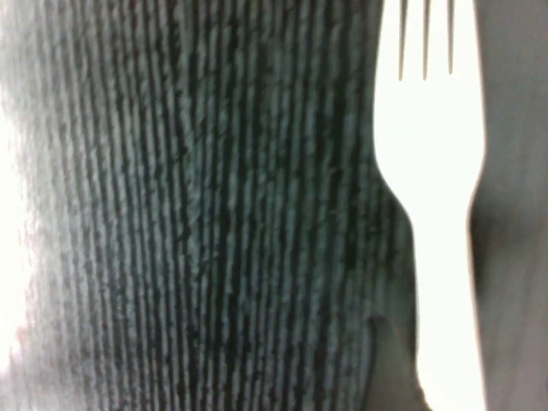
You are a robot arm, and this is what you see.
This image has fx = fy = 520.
Quick one: depth of the fork at pixel x=438, y=188 in inches? Answer in JSON. Answer: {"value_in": 5.7}
Work out how far pixel x=320, y=83 is from the camera's viewpoint. Measure in inches. Answer in JSON. Answer: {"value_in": 5.4}
Compute the depth of pixel x=369, y=238 in camera coordinates. Measure in inches. Answer in JSON. Answer: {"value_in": 5.9}
Depth reading at pixel x=58, y=128 in inches? Answer in JSON. Answer: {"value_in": 5.6}
How far do you reckon the fork at pixel x=438, y=188 is from pixel x=234, y=51 in inches? Answer in JSON. Answer: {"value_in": 2.6}
From where this photo was taken, how far away is pixel x=355, y=282 in inches? Answer in JSON. Answer: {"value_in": 6.0}
Tell me the distance from the viewpoint to pixel x=20, y=77. Measure in inches. Answer in JSON. Answer: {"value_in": 5.4}
In this picture, how far from the camera is pixel x=362, y=199 in inches? Answer in JSON. Answer: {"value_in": 5.7}
